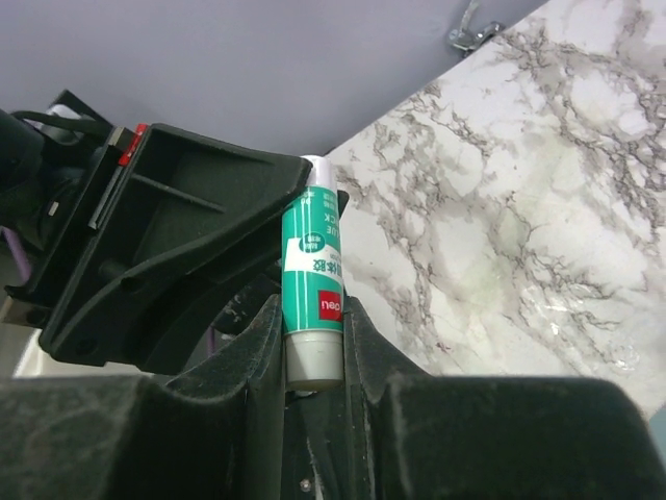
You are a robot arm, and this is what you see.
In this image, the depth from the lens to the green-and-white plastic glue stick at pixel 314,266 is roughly 0.124 m.
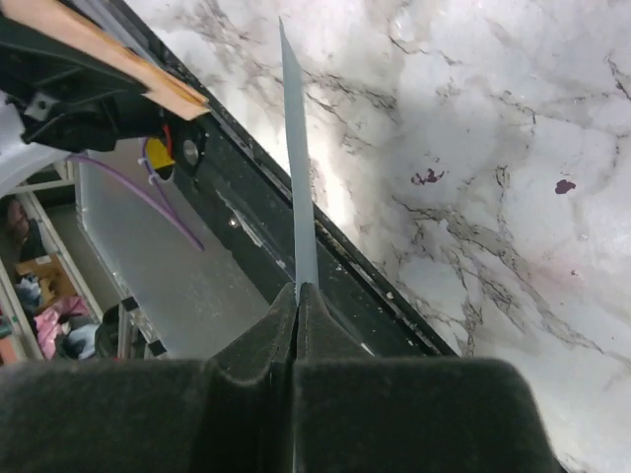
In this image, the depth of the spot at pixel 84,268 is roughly 2.094 m.
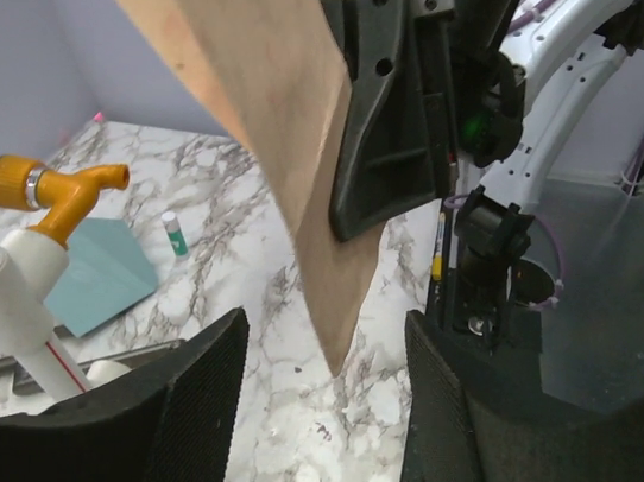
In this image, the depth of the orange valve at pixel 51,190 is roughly 0.332 m.
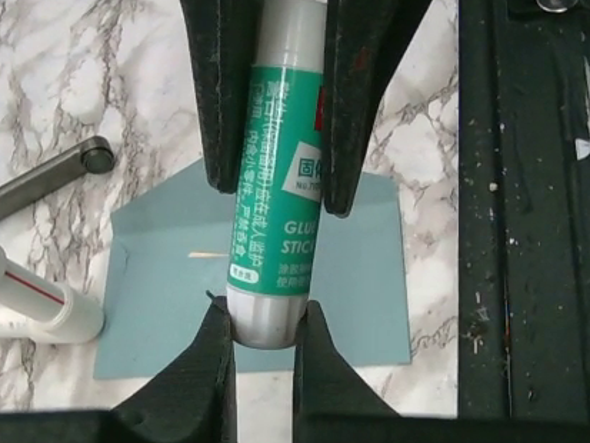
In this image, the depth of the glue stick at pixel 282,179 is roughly 0.116 m.
